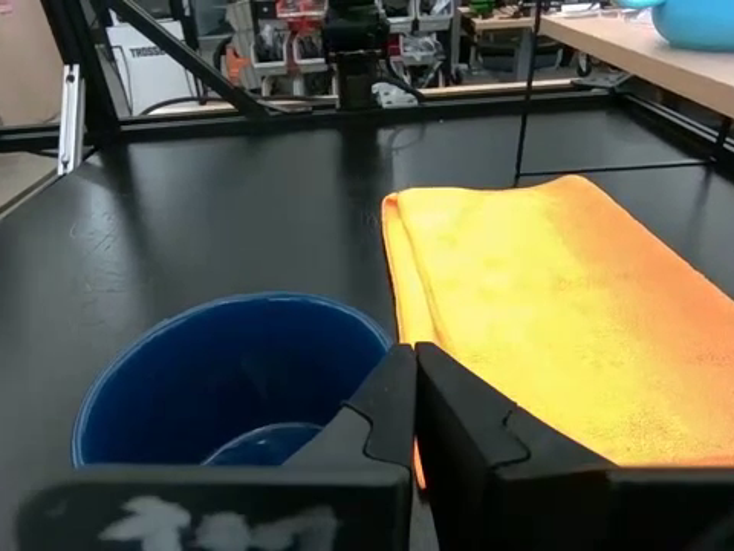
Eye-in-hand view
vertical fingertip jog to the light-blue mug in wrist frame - up by 9.0 centimeters
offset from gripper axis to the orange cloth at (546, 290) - right by 11.3 centimeters, then down by 7.2 centimeters
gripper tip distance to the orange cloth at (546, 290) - 25.4 centimeters
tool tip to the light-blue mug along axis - 19.6 centimeters
